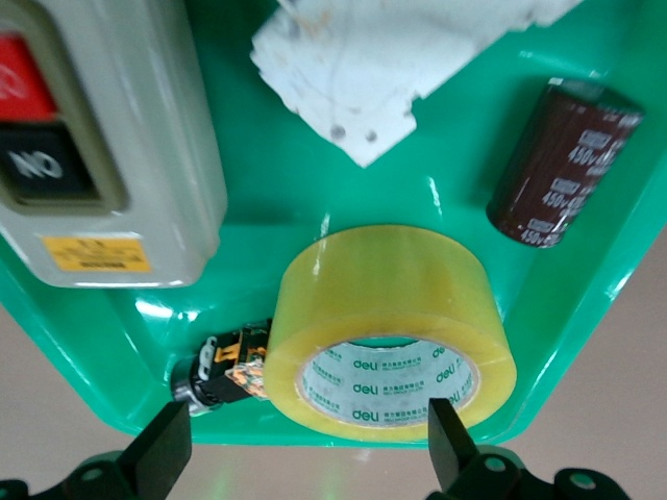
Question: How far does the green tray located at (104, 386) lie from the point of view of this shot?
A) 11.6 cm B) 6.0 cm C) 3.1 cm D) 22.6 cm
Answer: D

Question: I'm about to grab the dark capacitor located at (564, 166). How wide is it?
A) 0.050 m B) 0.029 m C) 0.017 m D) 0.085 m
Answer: B

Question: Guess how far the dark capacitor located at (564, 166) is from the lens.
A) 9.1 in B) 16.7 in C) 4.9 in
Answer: C

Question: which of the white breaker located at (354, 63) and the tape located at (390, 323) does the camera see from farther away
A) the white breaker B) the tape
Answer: B

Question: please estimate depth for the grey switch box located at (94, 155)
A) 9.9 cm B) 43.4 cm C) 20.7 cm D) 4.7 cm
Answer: A

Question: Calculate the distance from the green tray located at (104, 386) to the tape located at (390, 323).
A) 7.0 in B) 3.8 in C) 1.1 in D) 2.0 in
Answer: A

